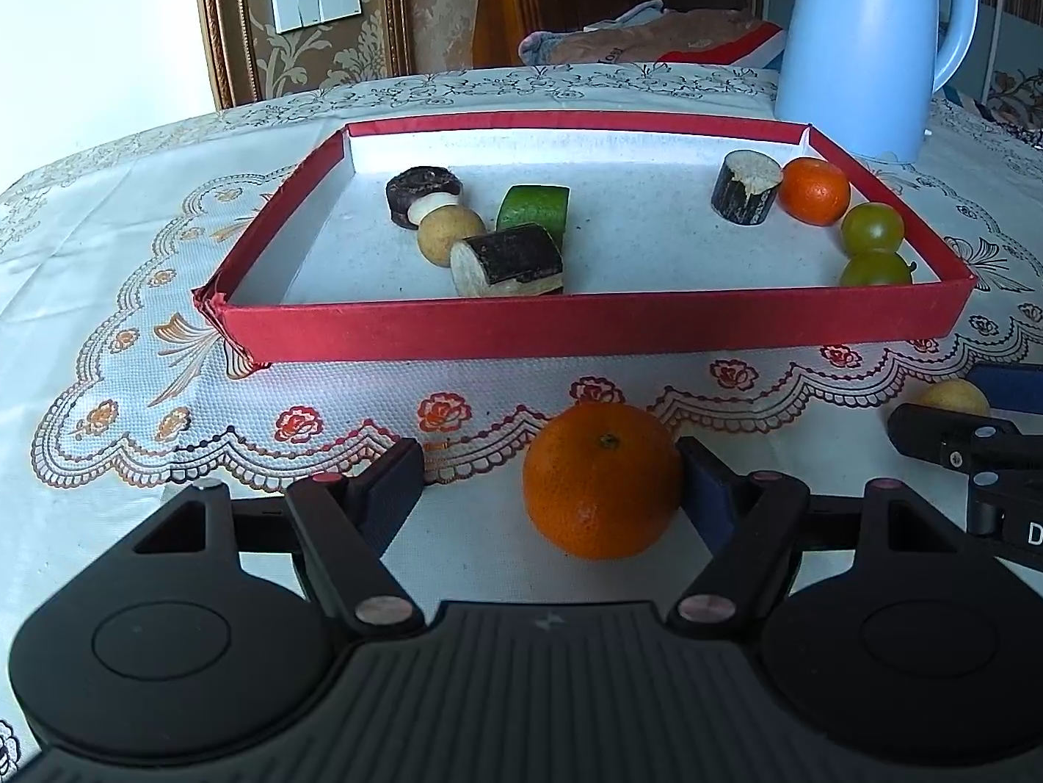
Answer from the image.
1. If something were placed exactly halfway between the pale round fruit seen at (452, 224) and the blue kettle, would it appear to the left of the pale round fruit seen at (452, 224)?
no
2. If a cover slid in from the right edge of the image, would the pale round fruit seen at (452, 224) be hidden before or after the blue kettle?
after
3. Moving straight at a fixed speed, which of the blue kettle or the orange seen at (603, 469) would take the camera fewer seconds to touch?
the orange
